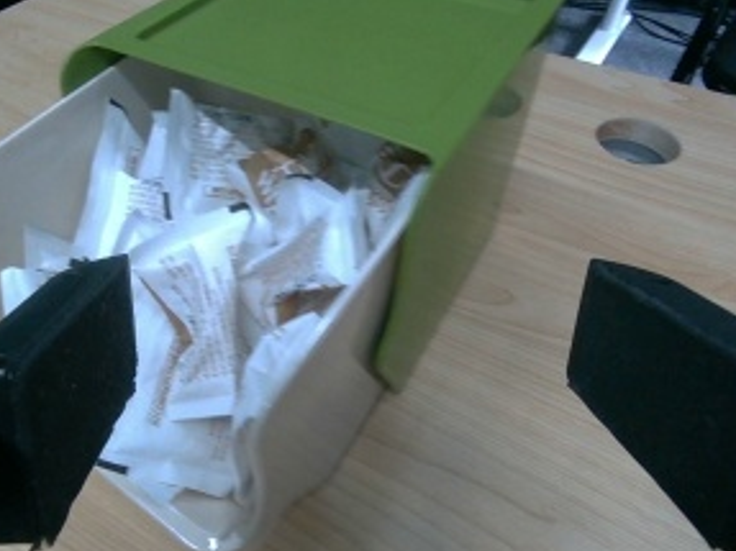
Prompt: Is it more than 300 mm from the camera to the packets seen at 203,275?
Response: No.

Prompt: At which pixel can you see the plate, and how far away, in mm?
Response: Not visible.

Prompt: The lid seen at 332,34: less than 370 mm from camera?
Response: Yes.

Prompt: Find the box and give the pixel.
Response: 47,188

